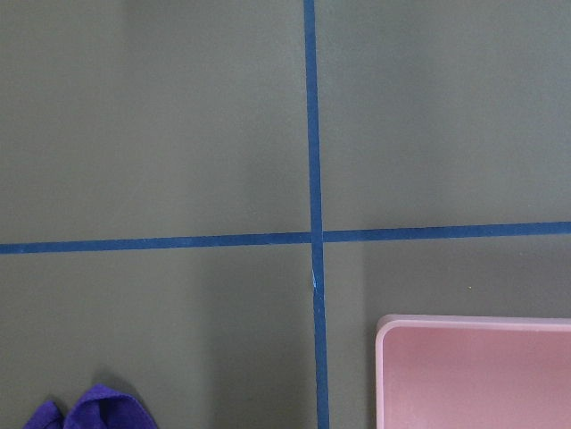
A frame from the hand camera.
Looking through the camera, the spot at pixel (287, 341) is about 36.5 cm away.
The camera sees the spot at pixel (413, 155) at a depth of 36.7 cm.
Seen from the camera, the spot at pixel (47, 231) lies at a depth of 40.5 cm.
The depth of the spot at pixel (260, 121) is 38.8 cm.
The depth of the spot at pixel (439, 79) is 37.1 cm.
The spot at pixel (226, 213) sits 38.4 cm from the camera.
